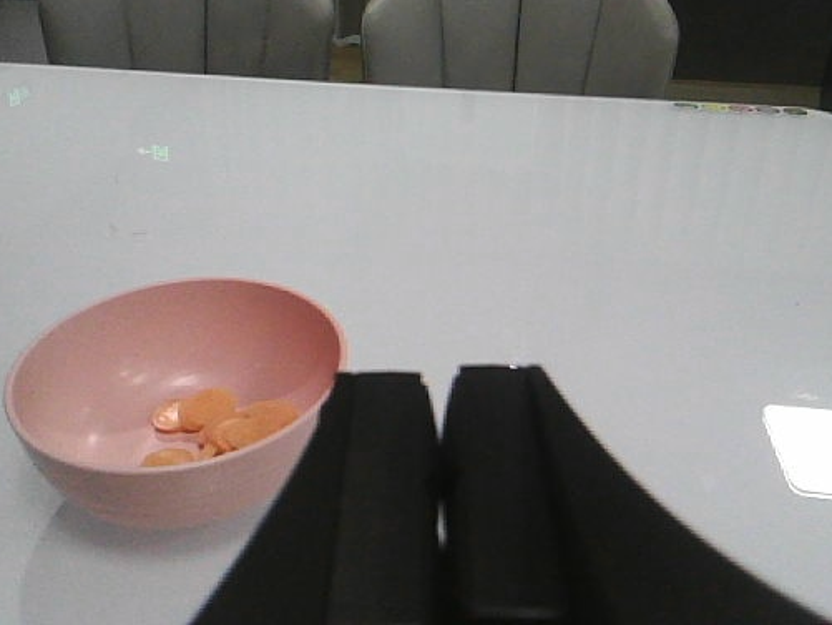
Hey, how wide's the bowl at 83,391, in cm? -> That'd be about 12.4 centimetres.
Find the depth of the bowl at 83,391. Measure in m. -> The bowl at 83,391 sits about 0.362 metres away.
